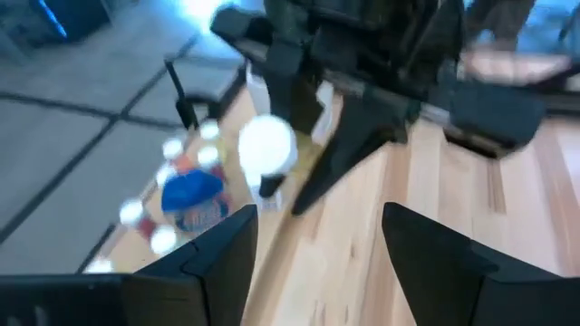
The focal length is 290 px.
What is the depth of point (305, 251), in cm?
39.3
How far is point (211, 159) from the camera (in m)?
0.371
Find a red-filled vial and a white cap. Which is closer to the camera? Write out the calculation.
Red-filled vial: pixel (136, 220), depth ≈ 33.2 cm
White cap: pixel (266, 145), depth ≈ 17.1 cm
Comparison: 17.1 < 33.2
Closer: white cap
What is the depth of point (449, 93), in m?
0.141
